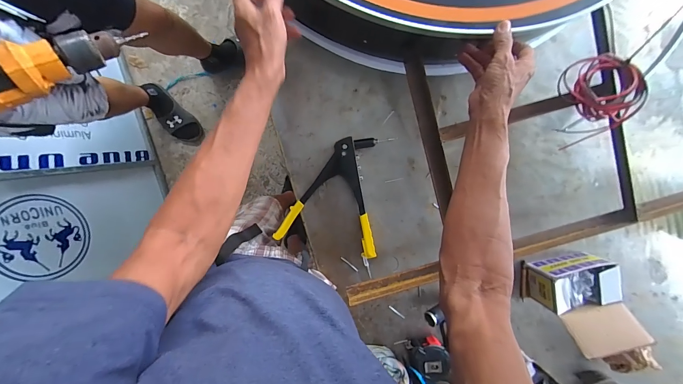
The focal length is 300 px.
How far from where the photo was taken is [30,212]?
0.84 meters

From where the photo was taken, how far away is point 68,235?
91.7 cm

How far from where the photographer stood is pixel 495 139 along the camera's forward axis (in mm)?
399

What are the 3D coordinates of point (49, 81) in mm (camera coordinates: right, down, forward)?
(-328, -124, 341)

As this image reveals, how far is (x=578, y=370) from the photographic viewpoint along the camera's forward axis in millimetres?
666

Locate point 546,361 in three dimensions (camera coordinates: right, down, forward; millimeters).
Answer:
(452, 375, 670)

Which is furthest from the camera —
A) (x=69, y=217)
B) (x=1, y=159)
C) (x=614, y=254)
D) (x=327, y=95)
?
(x=69, y=217)

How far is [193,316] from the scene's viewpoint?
1.113 ft

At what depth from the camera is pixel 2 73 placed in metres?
0.31

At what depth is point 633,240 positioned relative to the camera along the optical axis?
654mm

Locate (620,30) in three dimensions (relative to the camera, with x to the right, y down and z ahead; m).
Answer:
(0.553, -0.320, 0.602)

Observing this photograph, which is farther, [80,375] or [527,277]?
[527,277]

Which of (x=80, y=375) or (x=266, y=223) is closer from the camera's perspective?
(x=80, y=375)

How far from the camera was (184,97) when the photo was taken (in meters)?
1.27

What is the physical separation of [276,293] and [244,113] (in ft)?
0.73

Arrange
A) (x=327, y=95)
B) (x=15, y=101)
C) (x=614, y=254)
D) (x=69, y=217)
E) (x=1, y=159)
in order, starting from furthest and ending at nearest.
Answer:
(x=69, y=217), (x=1, y=159), (x=614, y=254), (x=327, y=95), (x=15, y=101)

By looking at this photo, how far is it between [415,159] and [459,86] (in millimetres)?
161

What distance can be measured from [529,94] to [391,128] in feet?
0.91

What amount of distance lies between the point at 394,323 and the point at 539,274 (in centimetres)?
30.4

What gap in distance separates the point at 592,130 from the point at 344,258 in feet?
1.69

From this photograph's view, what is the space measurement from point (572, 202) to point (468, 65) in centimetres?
41.7

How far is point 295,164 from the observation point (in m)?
0.59
